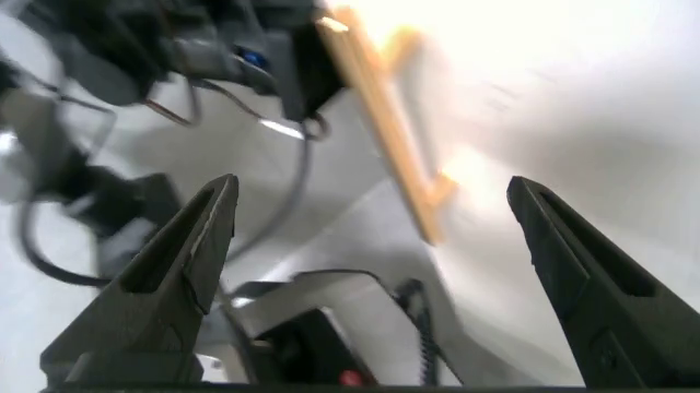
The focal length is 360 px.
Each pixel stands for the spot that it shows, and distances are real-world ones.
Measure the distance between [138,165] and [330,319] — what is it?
42.6cm

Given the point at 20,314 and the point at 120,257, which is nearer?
the point at 120,257

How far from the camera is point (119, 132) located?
57.9 centimetres

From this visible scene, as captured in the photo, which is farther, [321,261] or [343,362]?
[321,261]

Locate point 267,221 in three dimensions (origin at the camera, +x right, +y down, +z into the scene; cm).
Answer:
(-19.3, 6.0, 85.3)

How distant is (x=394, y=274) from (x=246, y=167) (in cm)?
40.3

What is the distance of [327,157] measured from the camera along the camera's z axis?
2.718 ft

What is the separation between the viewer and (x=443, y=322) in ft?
2.42

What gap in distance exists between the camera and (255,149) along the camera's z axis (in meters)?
0.72

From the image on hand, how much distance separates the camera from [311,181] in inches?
33.39

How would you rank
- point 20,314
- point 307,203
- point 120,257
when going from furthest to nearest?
1. point 307,203
2. point 20,314
3. point 120,257

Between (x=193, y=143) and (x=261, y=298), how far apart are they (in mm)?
308

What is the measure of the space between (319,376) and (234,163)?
424 millimetres

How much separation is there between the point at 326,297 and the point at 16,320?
1.821 ft

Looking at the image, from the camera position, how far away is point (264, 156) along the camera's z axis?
29.17 inches

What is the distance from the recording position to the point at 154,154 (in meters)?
0.63

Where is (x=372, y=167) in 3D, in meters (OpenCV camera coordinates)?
(0.062, -0.073, 0.922)

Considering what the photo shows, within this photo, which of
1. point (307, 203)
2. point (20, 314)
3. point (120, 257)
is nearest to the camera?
point (120, 257)

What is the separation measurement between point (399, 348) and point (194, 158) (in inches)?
19.28

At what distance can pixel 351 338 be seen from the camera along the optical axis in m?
0.54

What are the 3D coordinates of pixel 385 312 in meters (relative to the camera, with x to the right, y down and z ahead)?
(0.058, 0.182, 0.554)

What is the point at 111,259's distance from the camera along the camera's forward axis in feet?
1.54

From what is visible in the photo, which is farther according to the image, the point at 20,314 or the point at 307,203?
the point at 307,203
